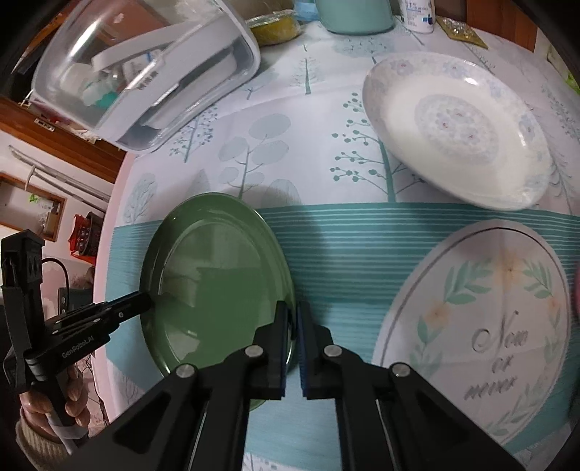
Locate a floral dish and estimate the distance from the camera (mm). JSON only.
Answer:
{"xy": [456, 126], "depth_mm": 131}

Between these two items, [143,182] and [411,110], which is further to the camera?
[143,182]

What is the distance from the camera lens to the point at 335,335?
0.463ft

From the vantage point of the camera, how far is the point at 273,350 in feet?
0.263

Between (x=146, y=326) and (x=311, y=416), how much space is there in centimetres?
17.2

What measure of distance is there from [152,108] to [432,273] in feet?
1.158

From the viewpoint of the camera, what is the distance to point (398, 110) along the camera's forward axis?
6.07 inches

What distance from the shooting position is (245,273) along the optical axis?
0.156 m

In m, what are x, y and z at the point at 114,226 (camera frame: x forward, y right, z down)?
(0.294, -0.309, -0.040)

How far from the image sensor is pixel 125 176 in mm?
317

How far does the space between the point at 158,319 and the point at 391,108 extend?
0.294 m

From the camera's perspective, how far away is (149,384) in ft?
0.653

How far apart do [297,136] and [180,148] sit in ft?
0.572

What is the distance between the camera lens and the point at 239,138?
21.2 cm

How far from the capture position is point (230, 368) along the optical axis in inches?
2.62

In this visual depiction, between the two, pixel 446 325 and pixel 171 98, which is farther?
pixel 171 98

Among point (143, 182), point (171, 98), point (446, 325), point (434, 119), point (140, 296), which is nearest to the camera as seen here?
point (446, 325)

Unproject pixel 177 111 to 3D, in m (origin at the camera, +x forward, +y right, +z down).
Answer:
(0.237, -0.159, -0.195)

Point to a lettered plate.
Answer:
(482, 326)
